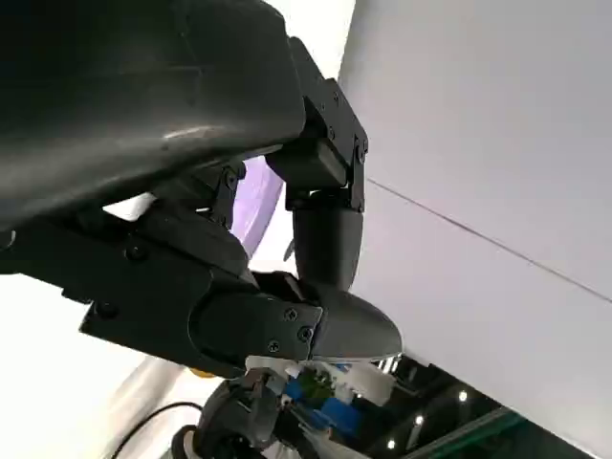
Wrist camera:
Operator: what is distance between the surface at column 531, row 217 and the surface at column 417, row 391
[cm] No need to be exact. Format: JSON
Robot: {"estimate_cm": 323}
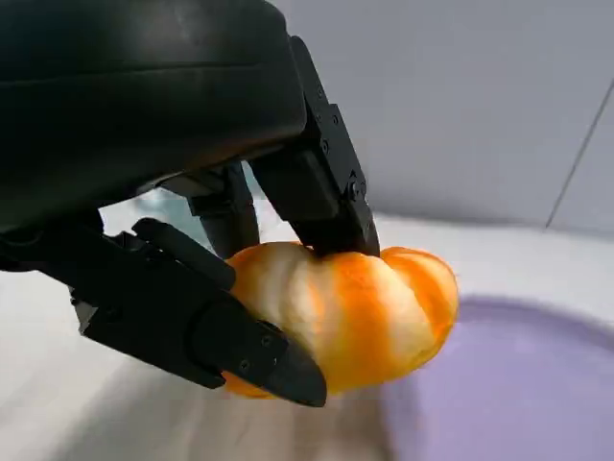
Operator: what is distance between the surface at column 445, row 129 and the surface at column 393, row 130
[cm] No need to be exact. Format: JSON
Robot: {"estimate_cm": 5}
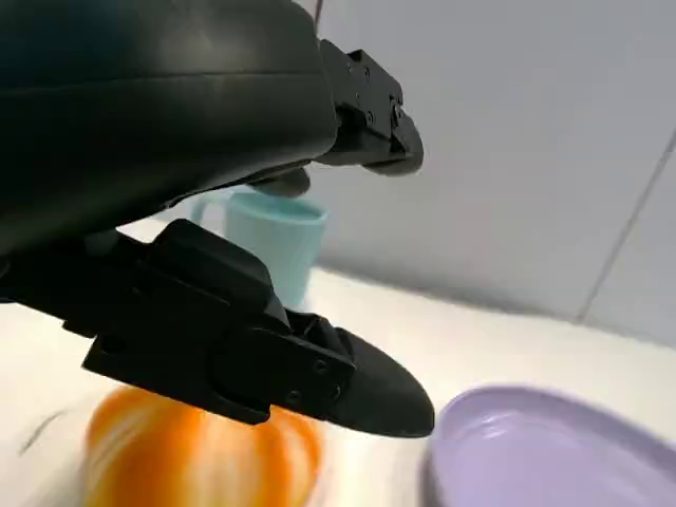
Operator: what is distance between the surface at column 504, row 131 and the surface at column 570, row 174
[cm] No need to be exact. Format: JSON
Robot: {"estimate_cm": 8}
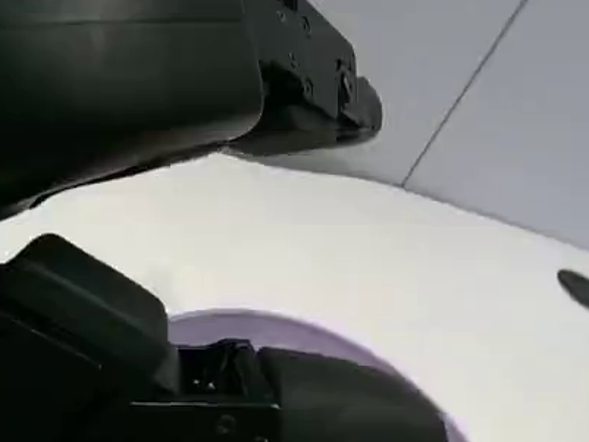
Operator: what is distance between the surface at column 557, row 37 and the surface at column 175, row 265
[cm] No need to be exact. Format: JSON
Robot: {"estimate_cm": 28}
